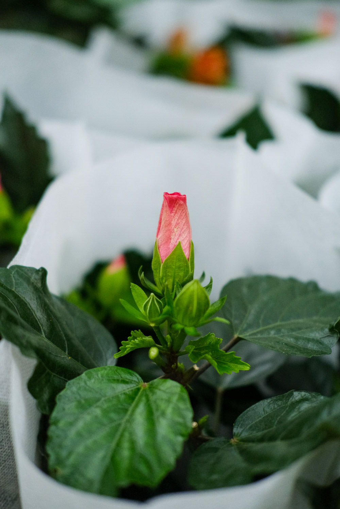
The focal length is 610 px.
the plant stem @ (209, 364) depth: 0.32 meters
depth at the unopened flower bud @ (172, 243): 0.32 meters
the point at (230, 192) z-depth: 0.48 meters
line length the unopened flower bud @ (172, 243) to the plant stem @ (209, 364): 0.07 meters
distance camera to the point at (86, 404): 0.29 meters
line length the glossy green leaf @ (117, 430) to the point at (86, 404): 0.02 meters
